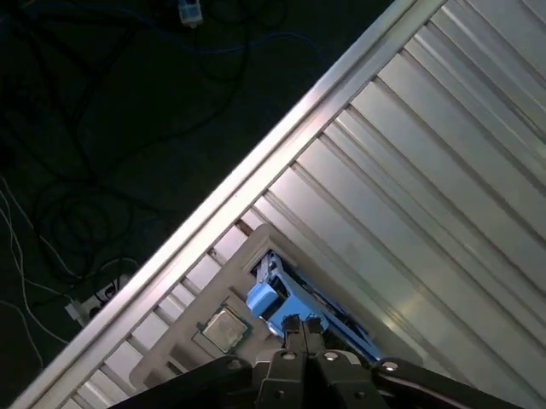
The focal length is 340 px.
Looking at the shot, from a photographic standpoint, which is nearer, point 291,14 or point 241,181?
point 241,181

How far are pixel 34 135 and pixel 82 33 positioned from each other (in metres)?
0.376

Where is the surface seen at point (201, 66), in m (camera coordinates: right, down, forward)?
(-0.239, -0.479, 1.128)

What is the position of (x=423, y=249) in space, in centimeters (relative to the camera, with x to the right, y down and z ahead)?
(15.3, 4.1, 34.0)

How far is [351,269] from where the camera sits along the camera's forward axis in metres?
0.339

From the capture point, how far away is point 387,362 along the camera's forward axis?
110 millimetres

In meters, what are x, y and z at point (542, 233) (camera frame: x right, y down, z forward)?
(0.276, 0.025, 0.342)

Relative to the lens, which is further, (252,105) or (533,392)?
(252,105)

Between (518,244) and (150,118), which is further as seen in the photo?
(150,118)

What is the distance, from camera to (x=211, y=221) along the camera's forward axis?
13.18 inches

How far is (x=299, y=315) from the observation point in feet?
0.578

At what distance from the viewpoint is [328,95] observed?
0.337 metres

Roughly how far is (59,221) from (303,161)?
3.596ft

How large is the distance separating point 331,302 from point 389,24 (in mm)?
280

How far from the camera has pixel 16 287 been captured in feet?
3.736

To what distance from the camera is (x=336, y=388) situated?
0.295 feet

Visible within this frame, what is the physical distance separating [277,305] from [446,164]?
0.837ft

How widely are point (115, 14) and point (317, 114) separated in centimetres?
104.8

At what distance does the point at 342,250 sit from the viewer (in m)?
0.338

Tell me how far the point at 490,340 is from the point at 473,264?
8.0 centimetres

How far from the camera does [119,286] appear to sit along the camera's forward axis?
44.17 inches
